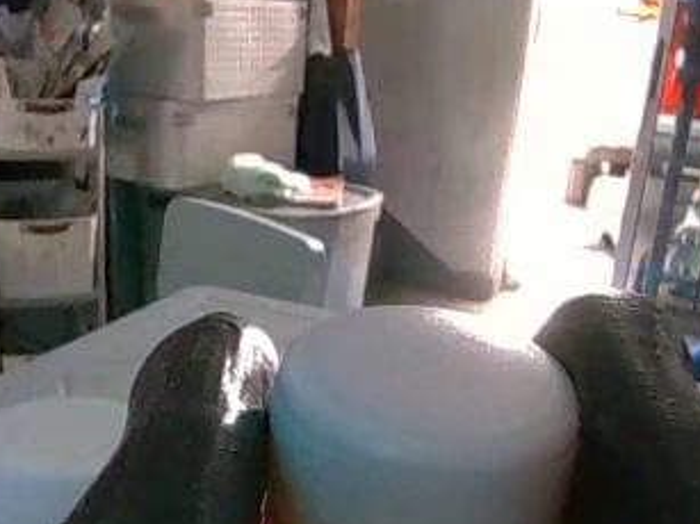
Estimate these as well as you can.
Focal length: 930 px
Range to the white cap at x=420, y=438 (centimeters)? Looks like 7 centimeters.
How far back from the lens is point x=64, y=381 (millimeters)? Looks like 555 millimeters.
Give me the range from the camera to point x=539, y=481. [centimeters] Its depth is about 7 centimeters.
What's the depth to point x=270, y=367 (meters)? About 0.09 meters from the camera.
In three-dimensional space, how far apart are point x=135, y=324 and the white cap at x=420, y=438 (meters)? It's about 0.61 meters.
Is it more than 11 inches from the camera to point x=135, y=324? Yes.
